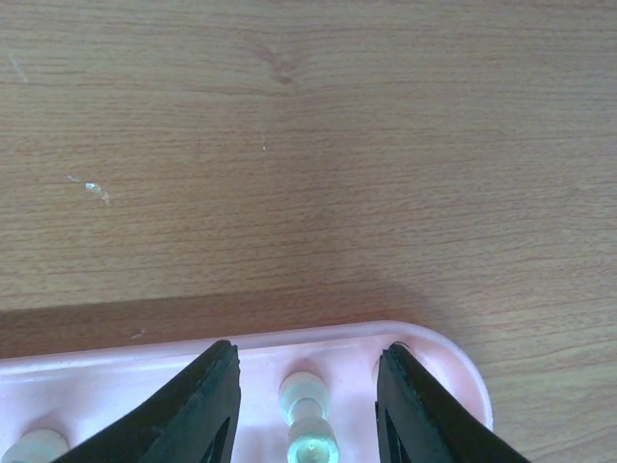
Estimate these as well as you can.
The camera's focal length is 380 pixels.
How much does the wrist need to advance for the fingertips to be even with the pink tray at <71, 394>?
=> Approximately 10 millimeters.
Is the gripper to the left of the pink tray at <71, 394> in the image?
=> no
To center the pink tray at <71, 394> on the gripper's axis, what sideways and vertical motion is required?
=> Left 75 millimeters / down 25 millimeters.
